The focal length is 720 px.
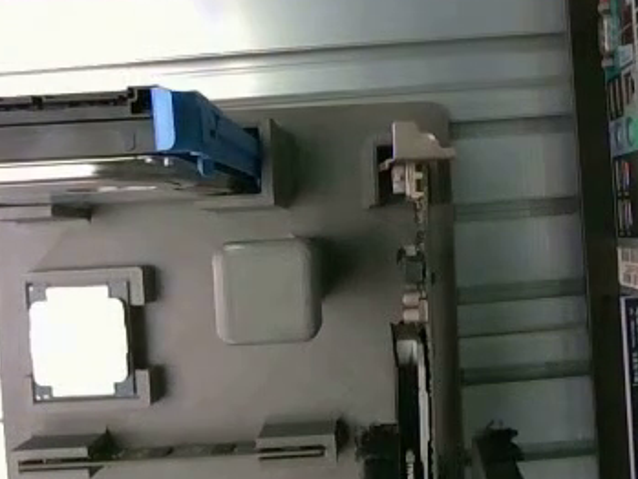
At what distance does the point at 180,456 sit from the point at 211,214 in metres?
0.112

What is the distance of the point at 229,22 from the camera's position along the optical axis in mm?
352

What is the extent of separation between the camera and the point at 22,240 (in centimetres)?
35.9

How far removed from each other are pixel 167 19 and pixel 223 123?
0.139m

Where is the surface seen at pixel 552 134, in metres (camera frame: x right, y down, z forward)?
(0.112, -0.050, 0.335)

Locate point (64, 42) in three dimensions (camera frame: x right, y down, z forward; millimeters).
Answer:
(-121, -95, 360)

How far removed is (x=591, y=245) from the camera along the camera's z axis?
1.055ft

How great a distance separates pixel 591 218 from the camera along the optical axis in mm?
321

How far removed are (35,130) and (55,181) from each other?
1.6cm

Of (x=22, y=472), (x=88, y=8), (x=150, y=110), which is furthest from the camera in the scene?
(x=88, y=8)

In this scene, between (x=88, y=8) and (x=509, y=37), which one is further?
(x=88, y=8)

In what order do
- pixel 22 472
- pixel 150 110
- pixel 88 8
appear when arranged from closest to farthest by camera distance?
1. pixel 150 110
2. pixel 22 472
3. pixel 88 8

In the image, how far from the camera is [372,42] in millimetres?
345

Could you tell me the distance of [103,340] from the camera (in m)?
0.340

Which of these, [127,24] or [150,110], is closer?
[150,110]

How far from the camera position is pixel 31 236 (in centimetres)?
35.9

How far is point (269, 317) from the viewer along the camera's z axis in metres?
0.205

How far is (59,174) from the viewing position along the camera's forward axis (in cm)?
20.5

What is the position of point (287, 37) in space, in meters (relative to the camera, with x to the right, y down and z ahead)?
(-0.014, -0.097, 0.349)

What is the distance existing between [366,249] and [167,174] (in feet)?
0.486

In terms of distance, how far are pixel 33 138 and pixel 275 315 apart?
0.080 m

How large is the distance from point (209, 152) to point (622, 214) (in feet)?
0.633
